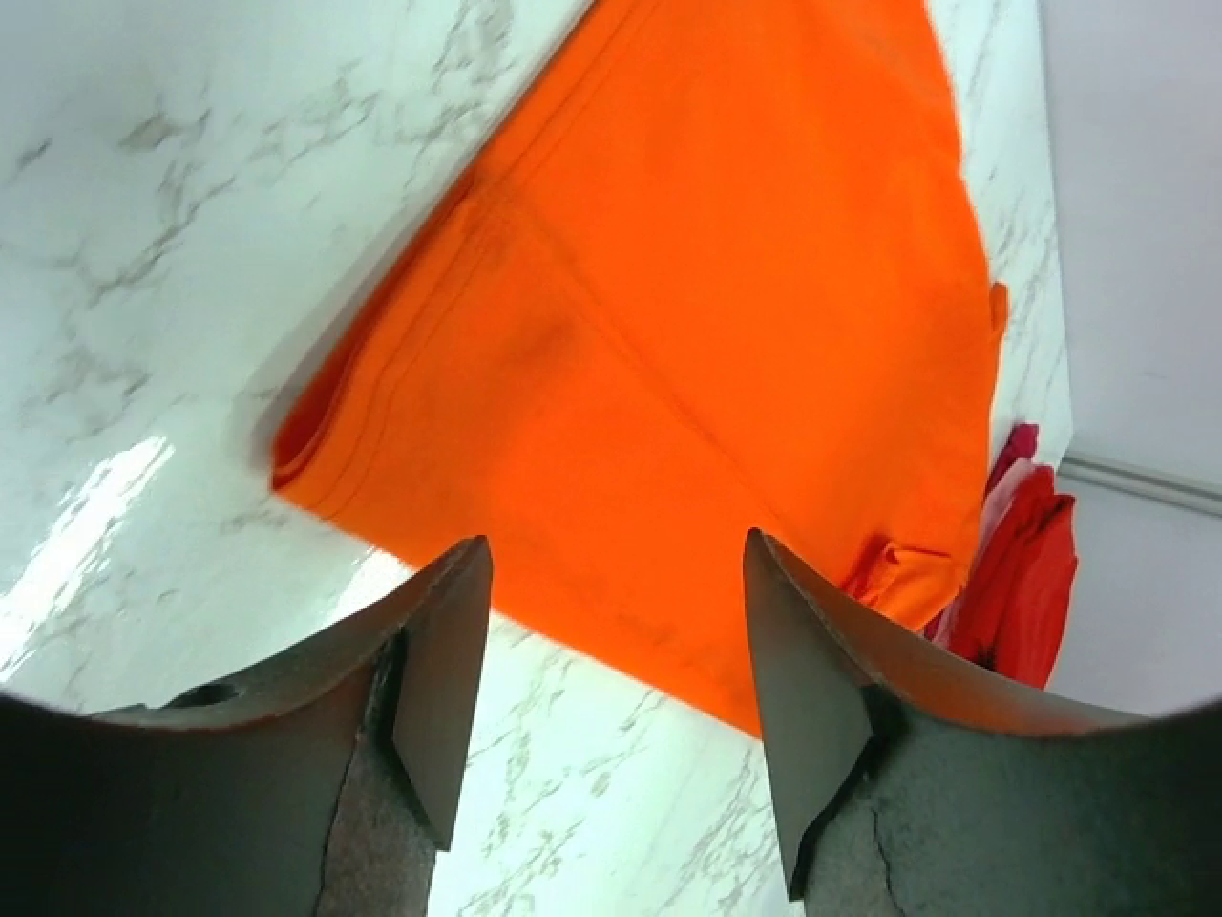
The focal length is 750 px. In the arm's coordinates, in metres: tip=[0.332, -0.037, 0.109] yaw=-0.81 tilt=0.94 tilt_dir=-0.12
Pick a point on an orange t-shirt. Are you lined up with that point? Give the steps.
Orange t-shirt: at (694, 314)
Where the gripper would land, going straight down: (376, 454)
Gap right in the picture: about 0.143 m
Gap up in the picture: about 0.023 m
Picture right, in the arm's axes = (cos(yaw), sin(yaw)) = (cos(-0.81), sin(-0.81)) = (0.689, -0.724)
Picture up, in the arm's axes = (-sin(yaw), cos(yaw)) = (0.724, 0.689)
Move = gap right * picture right + gap up * picture up = 0.143 * (0.689, -0.724) + 0.023 * (0.724, 0.689) = (0.115, -0.088) m
Goal = tip + move = (0.332, -0.037) + (0.115, -0.088) = (0.447, -0.125) m
Length of the move = sqrt(0.115^2 + (-0.088)^2) = 0.145 m
Lined up (within 0.02 m)? 0.145 >= 0.02, so no
